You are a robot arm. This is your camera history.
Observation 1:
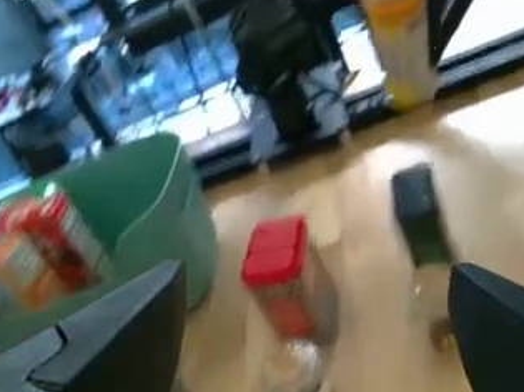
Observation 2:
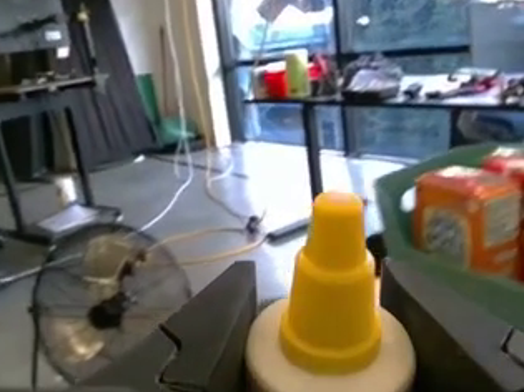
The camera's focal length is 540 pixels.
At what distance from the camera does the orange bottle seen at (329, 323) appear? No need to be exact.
3 inches.

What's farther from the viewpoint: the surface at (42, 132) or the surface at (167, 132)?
The surface at (167, 132).

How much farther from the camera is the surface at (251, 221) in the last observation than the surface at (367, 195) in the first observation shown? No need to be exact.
106 inches.

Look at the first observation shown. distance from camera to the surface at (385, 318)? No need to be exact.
16 inches.

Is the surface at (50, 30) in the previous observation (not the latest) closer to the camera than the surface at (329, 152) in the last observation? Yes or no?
Yes.

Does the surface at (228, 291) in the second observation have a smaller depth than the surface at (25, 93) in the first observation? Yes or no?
Yes.

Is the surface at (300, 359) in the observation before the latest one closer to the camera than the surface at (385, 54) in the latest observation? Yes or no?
Yes.

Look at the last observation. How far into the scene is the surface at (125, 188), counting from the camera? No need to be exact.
173 inches.

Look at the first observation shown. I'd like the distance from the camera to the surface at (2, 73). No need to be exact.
114 inches.

